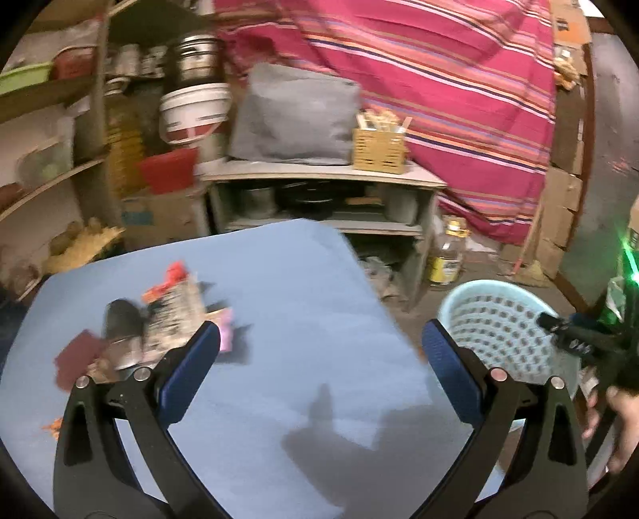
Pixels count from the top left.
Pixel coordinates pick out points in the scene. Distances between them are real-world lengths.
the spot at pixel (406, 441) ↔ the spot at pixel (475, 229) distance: 54 inches
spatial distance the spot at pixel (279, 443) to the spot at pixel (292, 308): 7 inches
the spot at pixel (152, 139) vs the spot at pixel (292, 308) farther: the spot at pixel (152, 139)
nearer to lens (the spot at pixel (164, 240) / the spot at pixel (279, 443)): the spot at pixel (279, 443)
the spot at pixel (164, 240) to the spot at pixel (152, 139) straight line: 21 inches
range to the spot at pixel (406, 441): 6 inches
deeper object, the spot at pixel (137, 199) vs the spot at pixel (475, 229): the spot at pixel (475, 229)
